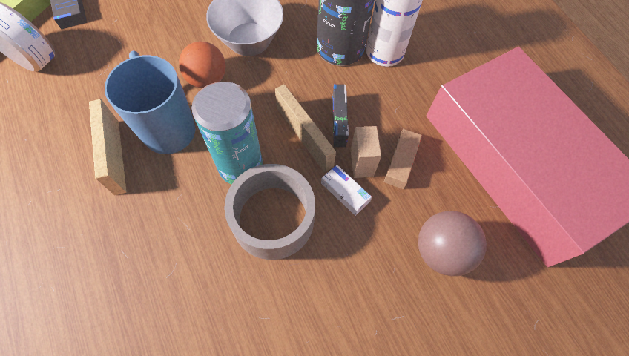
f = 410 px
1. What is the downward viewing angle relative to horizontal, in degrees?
roughly 66°
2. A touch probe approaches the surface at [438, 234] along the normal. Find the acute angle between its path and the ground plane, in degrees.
roughly 51°
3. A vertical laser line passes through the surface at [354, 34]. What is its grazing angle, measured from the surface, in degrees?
roughly 0°
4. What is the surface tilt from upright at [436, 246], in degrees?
roughly 40°
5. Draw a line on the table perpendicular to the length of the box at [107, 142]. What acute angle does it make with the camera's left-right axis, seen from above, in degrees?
roughly 19°
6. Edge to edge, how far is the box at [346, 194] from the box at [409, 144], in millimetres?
roughly 30 millimeters
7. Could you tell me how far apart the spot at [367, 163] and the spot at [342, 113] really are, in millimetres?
roughly 74 millimeters
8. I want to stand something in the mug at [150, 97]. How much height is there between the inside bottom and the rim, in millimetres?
roughly 92 millimeters
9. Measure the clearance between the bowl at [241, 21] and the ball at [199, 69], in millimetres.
roughly 11 millimeters
